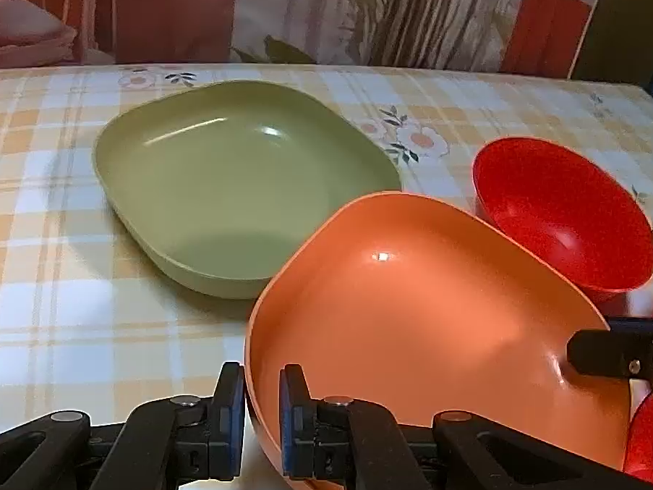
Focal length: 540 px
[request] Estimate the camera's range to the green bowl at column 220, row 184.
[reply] approx. 0.309 meters
